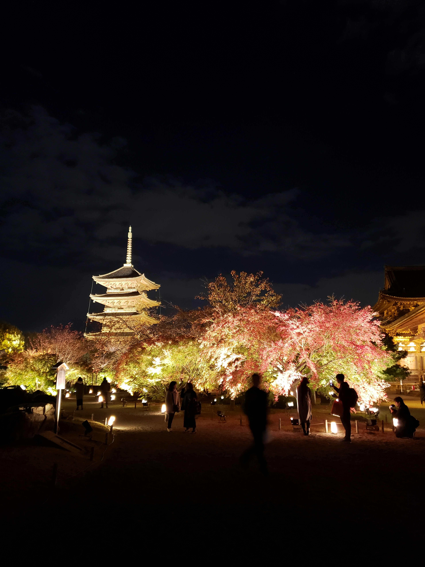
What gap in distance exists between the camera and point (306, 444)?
30.9 feet

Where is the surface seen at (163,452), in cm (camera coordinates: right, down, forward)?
(-119, 413, 857)

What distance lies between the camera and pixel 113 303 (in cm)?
4519

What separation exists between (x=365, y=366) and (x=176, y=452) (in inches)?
330

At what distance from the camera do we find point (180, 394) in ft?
48.1

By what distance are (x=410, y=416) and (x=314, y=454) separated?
4.17 m

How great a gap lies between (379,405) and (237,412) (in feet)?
22.0

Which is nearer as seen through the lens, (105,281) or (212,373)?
(212,373)

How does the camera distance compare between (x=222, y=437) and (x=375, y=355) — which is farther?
(x=375, y=355)

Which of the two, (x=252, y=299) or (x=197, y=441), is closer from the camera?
(x=197, y=441)

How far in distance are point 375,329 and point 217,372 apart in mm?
7649

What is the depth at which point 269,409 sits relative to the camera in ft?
57.1

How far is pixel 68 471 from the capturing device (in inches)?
265

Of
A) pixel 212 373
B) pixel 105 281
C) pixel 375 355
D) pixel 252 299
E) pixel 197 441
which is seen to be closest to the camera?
pixel 197 441

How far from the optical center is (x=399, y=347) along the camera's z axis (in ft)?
88.4

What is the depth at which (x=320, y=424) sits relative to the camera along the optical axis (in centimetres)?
1279

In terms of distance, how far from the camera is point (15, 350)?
37.4 m

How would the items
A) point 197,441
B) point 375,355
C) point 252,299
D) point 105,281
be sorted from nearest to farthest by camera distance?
point 197,441, point 375,355, point 252,299, point 105,281

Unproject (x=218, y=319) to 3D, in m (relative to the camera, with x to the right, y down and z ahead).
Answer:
(0.28, 1.79, 17.34)

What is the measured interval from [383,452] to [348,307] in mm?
7107

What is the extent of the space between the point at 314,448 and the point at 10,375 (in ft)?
65.2

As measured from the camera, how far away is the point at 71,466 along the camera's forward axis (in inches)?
276

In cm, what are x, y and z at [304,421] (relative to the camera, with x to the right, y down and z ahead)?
(278, 417, 1057)
